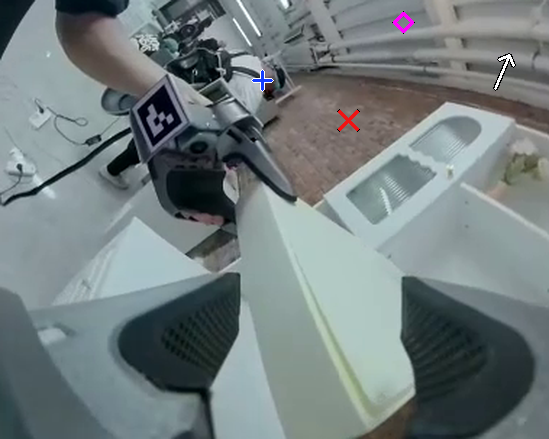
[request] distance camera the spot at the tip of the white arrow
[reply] 53 centimeters.
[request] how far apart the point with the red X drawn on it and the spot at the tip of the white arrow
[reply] 125 centimeters.
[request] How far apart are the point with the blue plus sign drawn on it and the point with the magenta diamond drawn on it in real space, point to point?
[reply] 158 centimeters.
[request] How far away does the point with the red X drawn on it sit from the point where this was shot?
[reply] 162 centimeters.
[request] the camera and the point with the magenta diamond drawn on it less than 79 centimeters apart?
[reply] No.
